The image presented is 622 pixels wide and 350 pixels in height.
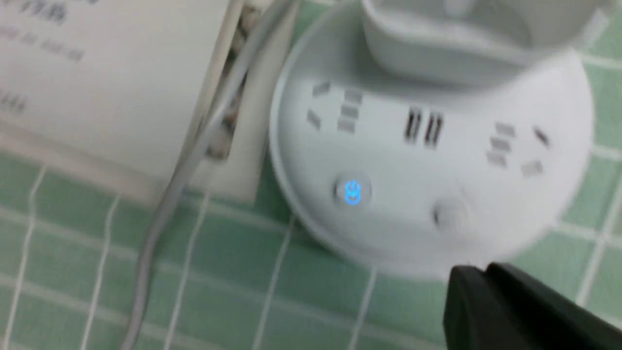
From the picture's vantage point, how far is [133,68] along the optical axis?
0.19 m

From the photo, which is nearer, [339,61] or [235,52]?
[339,61]

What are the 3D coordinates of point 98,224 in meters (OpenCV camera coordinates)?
(-0.119, 0.022, 0.238)

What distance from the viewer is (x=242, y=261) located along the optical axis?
230 mm

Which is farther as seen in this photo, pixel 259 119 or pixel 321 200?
pixel 259 119

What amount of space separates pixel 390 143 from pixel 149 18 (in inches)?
4.56

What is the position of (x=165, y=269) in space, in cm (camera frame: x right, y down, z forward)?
(-8.2, 4.6, 23.6)

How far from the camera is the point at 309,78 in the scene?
189mm

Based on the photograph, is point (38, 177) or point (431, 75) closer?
point (431, 75)

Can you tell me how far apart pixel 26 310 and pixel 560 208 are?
0.28 meters

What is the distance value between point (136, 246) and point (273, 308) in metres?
0.08

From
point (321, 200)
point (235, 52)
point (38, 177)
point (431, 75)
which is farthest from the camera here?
point (38, 177)

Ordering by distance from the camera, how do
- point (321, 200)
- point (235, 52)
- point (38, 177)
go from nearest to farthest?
point (321, 200)
point (235, 52)
point (38, 177)

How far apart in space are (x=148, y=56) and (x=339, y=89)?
84 mm

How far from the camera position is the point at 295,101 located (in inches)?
7.52

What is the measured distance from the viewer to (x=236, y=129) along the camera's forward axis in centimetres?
22.1

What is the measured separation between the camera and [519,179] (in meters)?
0.18

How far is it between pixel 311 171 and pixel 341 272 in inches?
2.40

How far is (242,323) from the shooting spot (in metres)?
0.23

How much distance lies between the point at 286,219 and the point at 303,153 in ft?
0.15

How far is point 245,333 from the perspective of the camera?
0.23 metres

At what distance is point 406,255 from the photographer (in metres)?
0.19

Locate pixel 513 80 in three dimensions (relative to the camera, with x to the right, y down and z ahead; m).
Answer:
(0.070, -0.037, 0.160)
